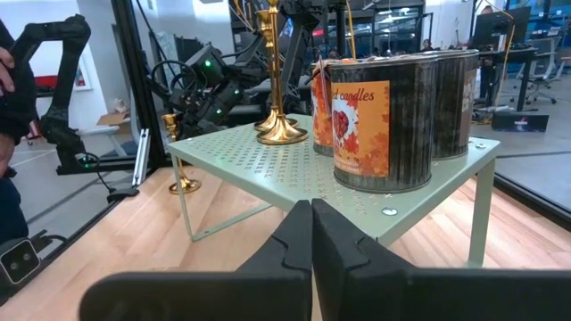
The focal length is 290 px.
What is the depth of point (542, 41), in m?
3.431
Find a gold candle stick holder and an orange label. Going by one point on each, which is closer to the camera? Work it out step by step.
Gold candle stick holder: at (191, 184), depth ≈ 63.3 cm
Orange label: at (361, 102), depth ≈ 17.1 cm
Comparison: 17.1 < 63.3
Closer to the camera: orange label
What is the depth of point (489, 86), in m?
3.239
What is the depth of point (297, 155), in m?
0.302
